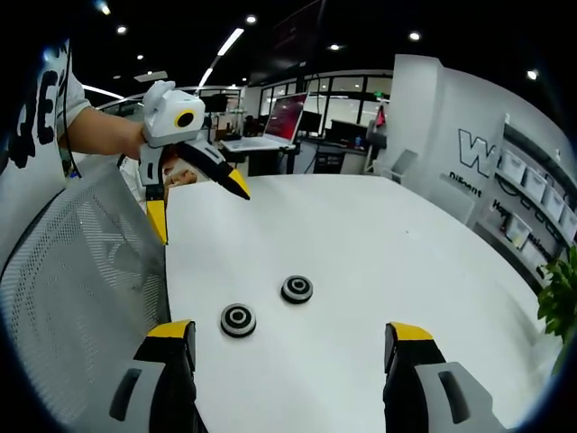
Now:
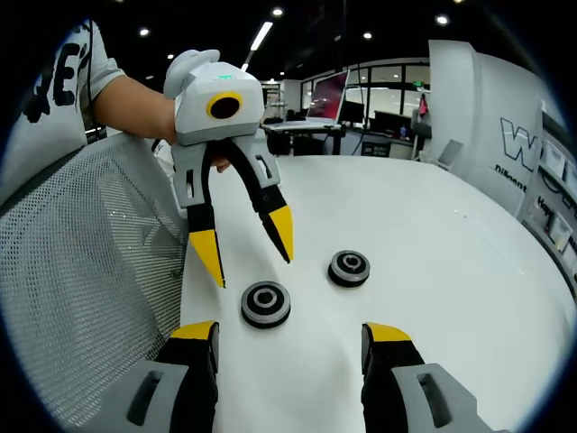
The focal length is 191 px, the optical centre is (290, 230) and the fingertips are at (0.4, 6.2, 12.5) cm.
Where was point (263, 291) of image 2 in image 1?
[236, 311]
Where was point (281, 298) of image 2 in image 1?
[249, 316]
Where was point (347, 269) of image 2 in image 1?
[295, 291]
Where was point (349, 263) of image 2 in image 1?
[296, 286]
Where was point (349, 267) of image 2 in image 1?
[296, 289]
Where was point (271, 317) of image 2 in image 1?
[243, 330]
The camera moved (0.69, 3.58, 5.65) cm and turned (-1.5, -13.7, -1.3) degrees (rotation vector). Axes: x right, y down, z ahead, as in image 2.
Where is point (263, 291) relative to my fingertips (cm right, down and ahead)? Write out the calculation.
Match in image 1: (236, 311)
Lens distortion: too large to triangulate
Depth ~ 15.6 cm
Right of the camera ~ -2.3 cm
Down from the camera ~ 5.3 cm
Offset = (right, down, depth) - fingertips = (-2.3, 5.3, 15.6) - (0.4, 6.2, 12.5) = (-2.7, -0.9, 3.1) cm
If I closed now, would that point be between the fingertips? no
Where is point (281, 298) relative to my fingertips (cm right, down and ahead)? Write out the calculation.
Match in image 1: (249, 316)
Lens distortion: too large to triangulate
Depth ~ 15.4 cm
Right of the camera ~ -0.7 cm
Down from the camera ~ 5.7 cm
Offset = (right, down, depth) - fingertips = (-0.7, 5.7, 15.4) - (0.4, 6.2, 12.5) = (-1.1, -0.5, 2.9) cm
If I closed now, would that point be between the fingertips? no
